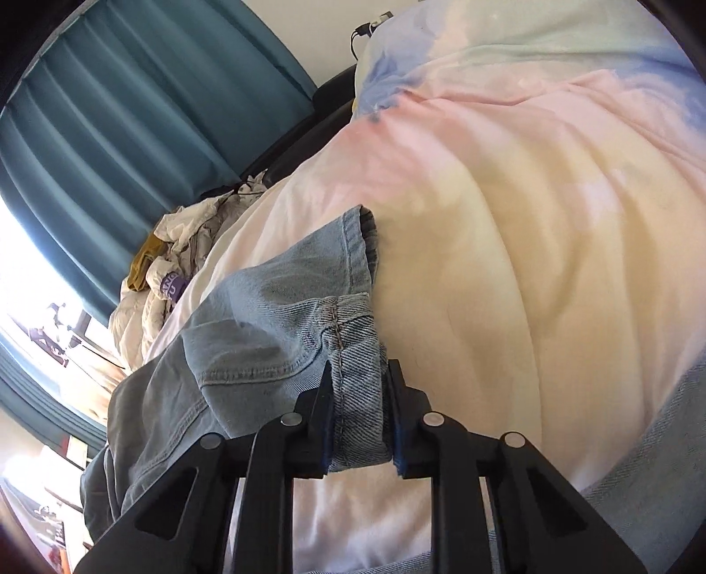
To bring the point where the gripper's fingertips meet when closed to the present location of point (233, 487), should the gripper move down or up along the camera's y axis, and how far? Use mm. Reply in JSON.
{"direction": "down", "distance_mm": 20}

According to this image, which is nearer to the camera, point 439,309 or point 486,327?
point 486,327

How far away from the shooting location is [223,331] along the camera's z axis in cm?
20.9

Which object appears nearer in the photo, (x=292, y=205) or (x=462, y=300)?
(x=462, y=300)

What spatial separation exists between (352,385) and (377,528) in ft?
0.284

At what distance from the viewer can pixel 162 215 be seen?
1.015m

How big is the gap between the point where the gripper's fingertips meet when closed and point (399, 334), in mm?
41

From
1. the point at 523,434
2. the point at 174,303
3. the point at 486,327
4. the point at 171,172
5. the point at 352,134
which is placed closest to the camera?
the point at 523,434

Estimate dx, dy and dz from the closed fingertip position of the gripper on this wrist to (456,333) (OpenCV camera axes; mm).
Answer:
(52, -16, 13)

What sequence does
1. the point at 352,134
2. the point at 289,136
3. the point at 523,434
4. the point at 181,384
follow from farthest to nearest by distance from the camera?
1. the point at 289,136
2. the point at 352,134
3. the point at 181,384
4. the point at 523,434

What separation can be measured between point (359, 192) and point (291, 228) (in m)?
0.089

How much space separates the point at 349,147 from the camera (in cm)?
33.5

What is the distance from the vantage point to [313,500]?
0.127 meters

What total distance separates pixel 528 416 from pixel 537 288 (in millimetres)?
67

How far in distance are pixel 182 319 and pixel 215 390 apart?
0.225m

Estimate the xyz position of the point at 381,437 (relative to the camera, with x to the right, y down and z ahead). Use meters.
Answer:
(0.008, 0.051, 0.089)

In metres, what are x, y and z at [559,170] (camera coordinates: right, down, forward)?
(0.140, -0.088, 0.135)

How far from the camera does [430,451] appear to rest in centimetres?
6.7

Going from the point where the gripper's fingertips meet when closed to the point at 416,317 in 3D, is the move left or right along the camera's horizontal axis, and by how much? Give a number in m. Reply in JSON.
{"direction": "right", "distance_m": 0.033}

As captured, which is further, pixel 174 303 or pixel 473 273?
pixel 174 303

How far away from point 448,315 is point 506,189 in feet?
0.335

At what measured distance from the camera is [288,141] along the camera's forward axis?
3.974 ft

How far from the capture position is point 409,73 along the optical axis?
348mm

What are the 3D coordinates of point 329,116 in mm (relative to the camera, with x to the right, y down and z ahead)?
(-90, -552, 692)

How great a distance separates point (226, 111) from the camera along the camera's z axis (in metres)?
0.994

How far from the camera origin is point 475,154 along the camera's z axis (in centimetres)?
19.3

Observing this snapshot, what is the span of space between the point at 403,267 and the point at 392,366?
0.303 ft
